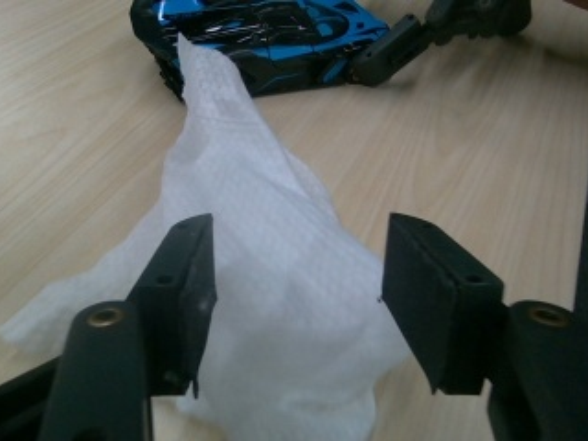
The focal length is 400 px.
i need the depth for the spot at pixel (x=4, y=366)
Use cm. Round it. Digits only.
12
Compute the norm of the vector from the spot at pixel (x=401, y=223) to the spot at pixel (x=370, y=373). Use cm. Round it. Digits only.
6
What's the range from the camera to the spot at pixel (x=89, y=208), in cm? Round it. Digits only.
16
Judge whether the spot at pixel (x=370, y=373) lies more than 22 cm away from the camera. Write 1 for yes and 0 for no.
0
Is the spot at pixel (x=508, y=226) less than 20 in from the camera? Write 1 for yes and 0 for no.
1
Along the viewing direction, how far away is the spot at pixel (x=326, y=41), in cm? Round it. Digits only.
22
